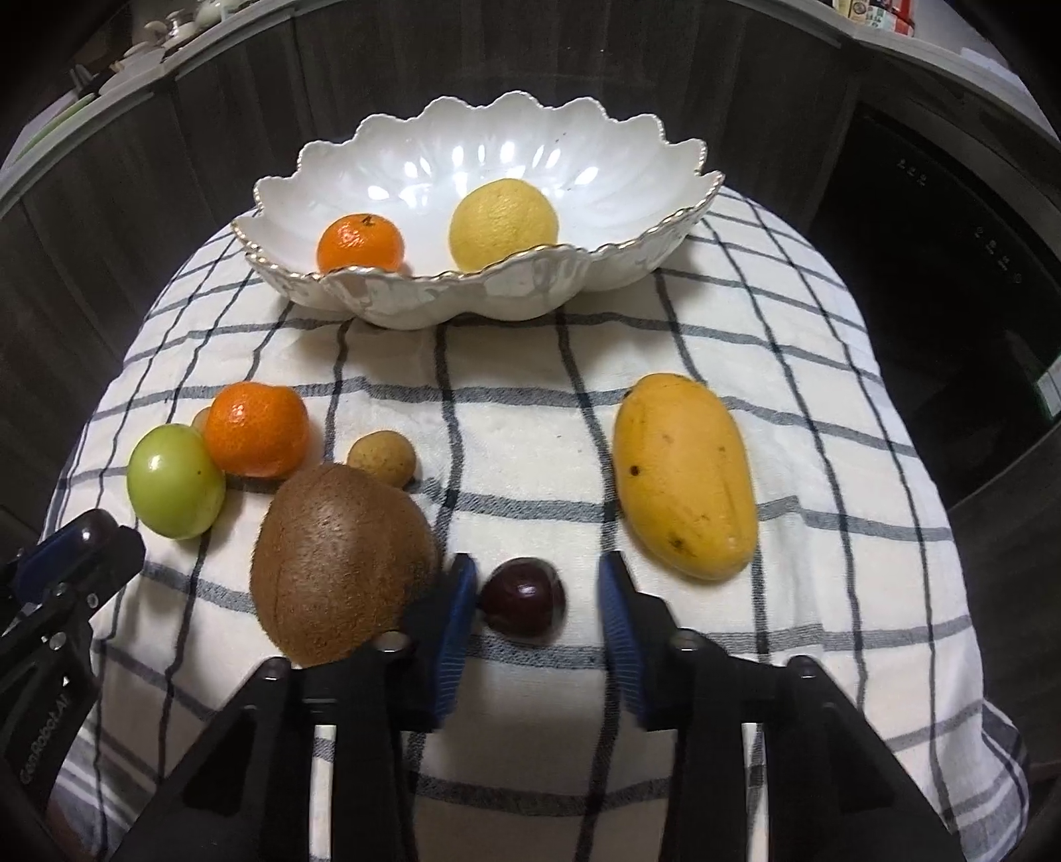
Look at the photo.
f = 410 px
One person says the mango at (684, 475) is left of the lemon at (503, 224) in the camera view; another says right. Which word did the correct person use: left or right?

right

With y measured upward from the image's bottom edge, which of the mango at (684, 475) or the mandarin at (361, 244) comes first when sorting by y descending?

the mandarin

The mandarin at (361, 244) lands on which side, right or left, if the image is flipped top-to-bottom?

left

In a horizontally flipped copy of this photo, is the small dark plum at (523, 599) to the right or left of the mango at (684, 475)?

right

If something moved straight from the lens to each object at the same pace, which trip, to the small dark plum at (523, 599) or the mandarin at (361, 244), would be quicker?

the small dark plum

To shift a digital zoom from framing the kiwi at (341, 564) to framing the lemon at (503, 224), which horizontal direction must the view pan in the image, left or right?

right

